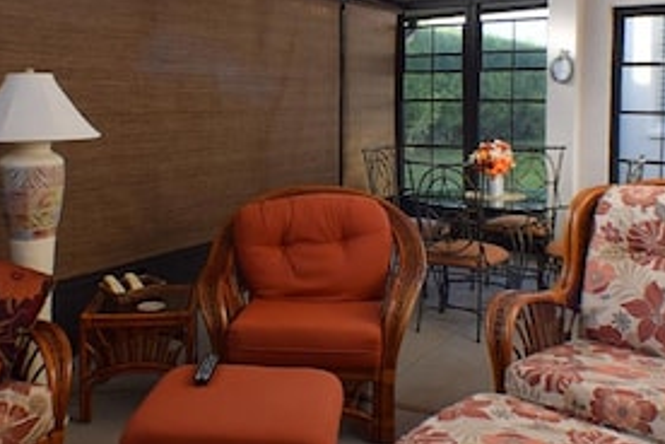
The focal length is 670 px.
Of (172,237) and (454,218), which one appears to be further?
(454,218)

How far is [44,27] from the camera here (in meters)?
3.41

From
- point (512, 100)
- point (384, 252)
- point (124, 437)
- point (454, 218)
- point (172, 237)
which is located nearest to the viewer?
point (124, 437)

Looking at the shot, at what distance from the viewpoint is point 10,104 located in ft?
8.81

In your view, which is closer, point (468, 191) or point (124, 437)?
point (124, 437)

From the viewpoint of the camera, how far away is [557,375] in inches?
89.6

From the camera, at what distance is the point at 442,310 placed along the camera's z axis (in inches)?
180

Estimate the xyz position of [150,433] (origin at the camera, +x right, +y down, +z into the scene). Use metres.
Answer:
(-0.52, 0.58, 1.96)

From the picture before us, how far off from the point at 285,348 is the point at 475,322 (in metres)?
1.99

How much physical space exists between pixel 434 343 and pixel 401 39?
3700mm

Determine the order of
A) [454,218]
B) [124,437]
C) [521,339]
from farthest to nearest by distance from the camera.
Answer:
1. [454,218]
2. [521,339]
3. [124,437]

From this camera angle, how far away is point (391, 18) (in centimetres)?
651

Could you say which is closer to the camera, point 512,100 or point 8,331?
point 8,331

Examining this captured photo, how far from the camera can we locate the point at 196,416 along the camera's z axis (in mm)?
2018

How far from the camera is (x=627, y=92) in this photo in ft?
18.8

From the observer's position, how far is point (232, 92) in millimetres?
4715

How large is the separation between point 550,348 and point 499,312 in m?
0.28

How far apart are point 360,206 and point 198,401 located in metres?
1.39

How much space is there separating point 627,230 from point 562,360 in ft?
1.94

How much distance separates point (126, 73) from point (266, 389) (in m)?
2.46

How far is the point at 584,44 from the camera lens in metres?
5.74

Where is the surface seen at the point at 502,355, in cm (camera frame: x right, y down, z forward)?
(57, 44, 239)

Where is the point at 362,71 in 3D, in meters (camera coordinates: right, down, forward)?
(0.28, -1.44, 6.17)
